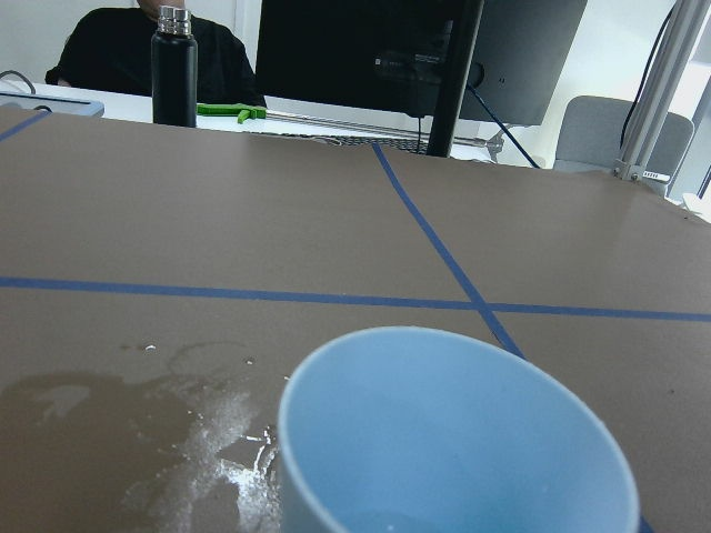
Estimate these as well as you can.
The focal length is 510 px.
[request] Let me know whether the black bottle at pixel (173, 68) is farther from the camera than 2 m. (Y/N)
[reply] N
[request] How far is point (333, 177) from where the picture was taken?
[reply] It's about 0.548 m away.
[request] Compared with point (556, 329), is point (647, 293) farther from the camera? (Y/N)
[reply] Y
[request] From the camera, how far is point (458, 58)?
[reply] Looks like 0.712 m.
